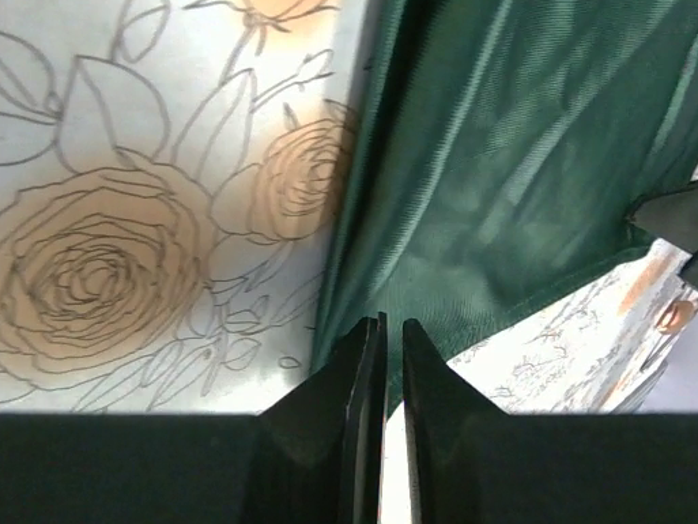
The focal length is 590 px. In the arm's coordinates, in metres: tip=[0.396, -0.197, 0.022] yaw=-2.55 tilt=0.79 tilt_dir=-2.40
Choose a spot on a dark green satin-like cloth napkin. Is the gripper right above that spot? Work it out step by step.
Dark green satin-like cloth napkin: at (574, 25)
Where the gripper would land: (373, 310)
Gap right in the image ≈ 0.071 m
Gap up in the image ≈ 0.055 m
Image right, in the arm's axes = (cos(yaw), sin(yaw)) = (cos(-2.55), sin(-2.55)) = (-0.830, -0.558)
Image up, in the arm's axes = (-sin(yaw), cos(yaw)) = (0.558, -0.830)
Move = gap right * image right + gap up * image up = 0.071 * (-0.830, -0.558) + 0.055 * (0.558, -0.830) = (-0.028, -0.085) m
Target = tip + move = (0.396, -0.197) + (-0.028, -0.085) = (0.368, -0.282) m
Length of the move = sqrt((-0.028)^2 + (-0.085)^2) = 0.089 m
Lined up (within 0.02 m)? 0.089 >= 0.02, so no
